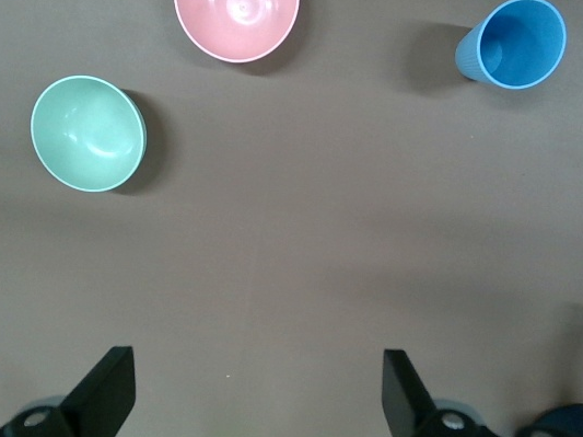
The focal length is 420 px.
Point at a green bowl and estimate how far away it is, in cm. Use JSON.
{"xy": [86, 126], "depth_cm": 54.0}
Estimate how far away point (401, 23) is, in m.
0.496
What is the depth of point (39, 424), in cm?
10.3
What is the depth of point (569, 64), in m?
0.496
